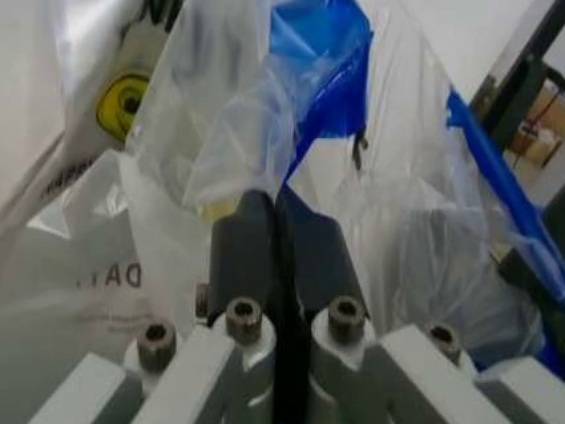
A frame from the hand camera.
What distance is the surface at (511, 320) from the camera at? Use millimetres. 309
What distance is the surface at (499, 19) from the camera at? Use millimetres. 642
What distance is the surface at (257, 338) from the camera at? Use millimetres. 88
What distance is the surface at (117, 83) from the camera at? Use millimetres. 398
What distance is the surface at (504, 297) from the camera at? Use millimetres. 309
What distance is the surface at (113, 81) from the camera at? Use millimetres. 396
